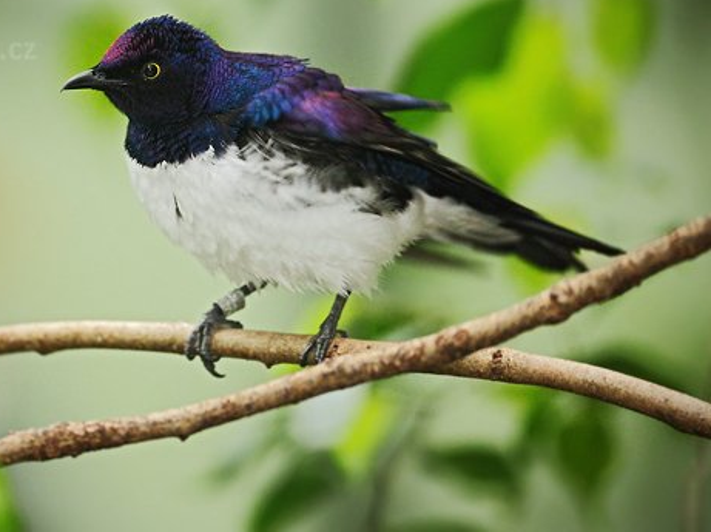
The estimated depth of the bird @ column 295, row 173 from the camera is 49.5 cm.
